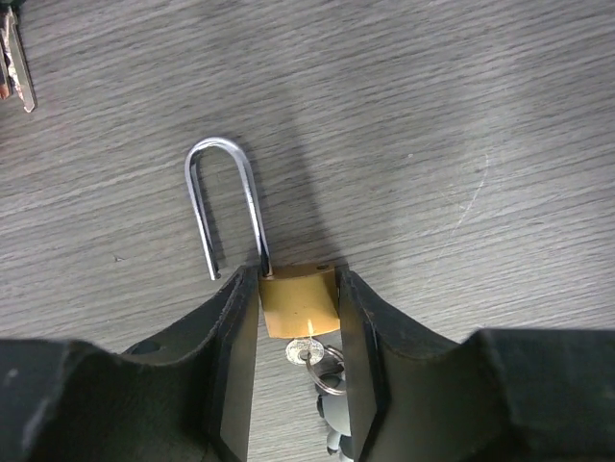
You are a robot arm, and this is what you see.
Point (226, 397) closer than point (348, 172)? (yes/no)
yes
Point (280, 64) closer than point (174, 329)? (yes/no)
no
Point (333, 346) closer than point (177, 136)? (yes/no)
no
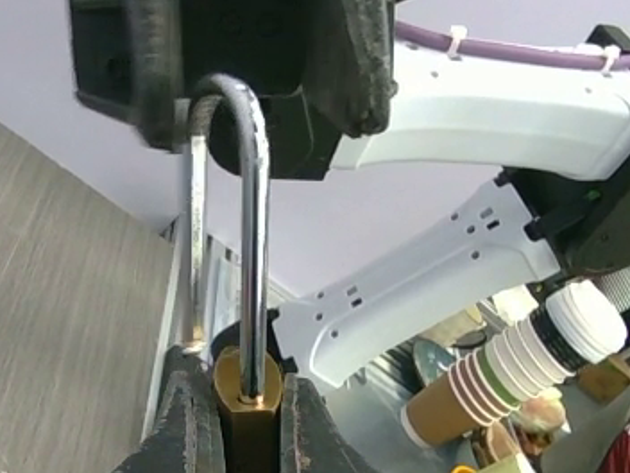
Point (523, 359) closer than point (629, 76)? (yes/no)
no
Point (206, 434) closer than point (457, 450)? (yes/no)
yes
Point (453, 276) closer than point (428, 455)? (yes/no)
yes
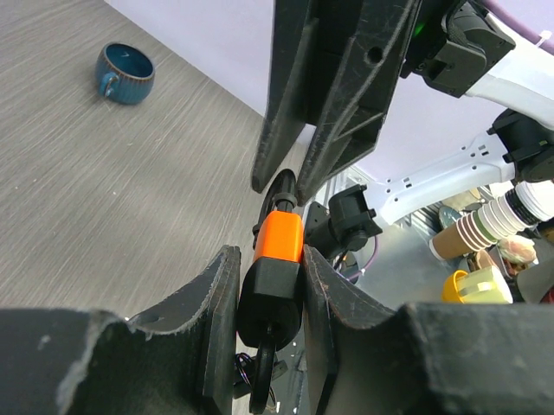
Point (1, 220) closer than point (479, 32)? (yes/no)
no
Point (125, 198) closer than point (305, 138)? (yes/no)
yes
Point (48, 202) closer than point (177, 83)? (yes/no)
yes
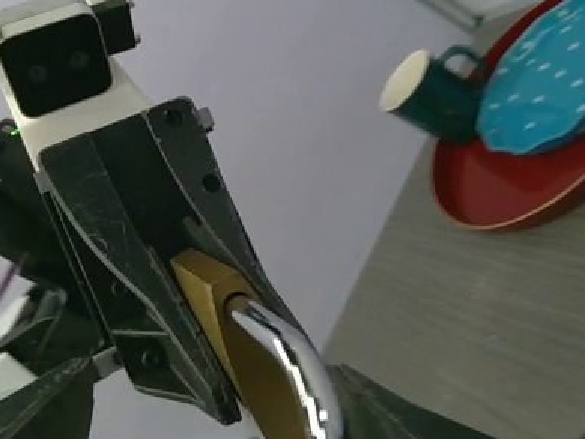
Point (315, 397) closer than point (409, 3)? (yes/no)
yes
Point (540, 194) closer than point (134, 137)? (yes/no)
no
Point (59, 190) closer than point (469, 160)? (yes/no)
yes
